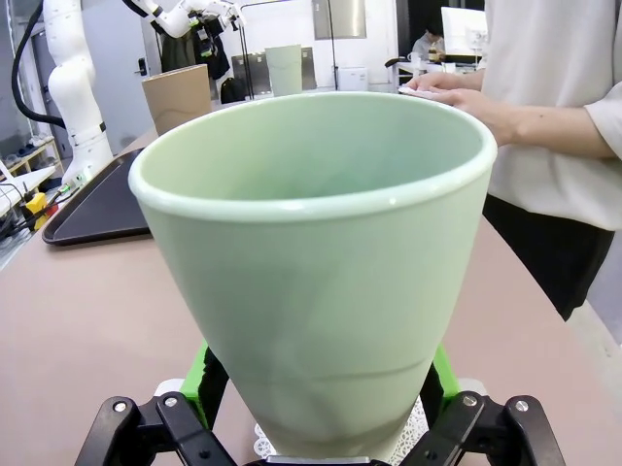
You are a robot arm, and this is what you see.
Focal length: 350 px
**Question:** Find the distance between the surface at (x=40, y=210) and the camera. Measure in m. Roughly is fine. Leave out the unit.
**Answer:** 0.74

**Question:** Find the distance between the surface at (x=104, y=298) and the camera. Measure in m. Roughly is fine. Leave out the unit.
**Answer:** 0.28

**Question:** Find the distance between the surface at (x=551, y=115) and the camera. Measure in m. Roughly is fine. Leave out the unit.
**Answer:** 0.34

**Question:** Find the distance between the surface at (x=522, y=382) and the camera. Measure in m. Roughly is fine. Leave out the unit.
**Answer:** 0.18

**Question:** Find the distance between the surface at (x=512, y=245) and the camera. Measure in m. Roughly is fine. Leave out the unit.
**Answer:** 0.51

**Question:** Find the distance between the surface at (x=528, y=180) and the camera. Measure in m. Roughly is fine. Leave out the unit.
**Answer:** 0.42

